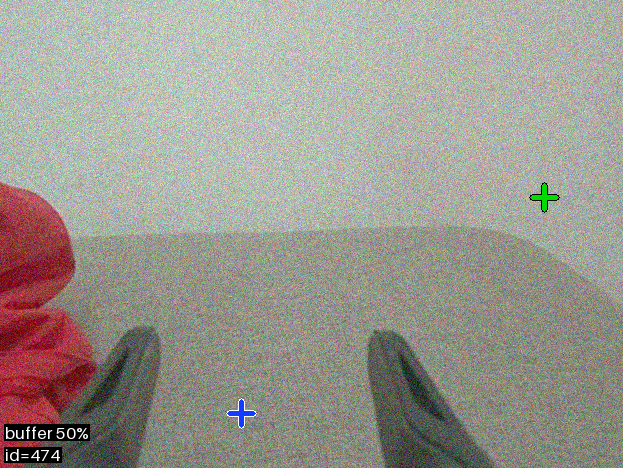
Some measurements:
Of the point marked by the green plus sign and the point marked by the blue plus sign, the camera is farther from the point marked by the green plus sign.
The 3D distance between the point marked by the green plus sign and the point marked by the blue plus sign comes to 58 cm.
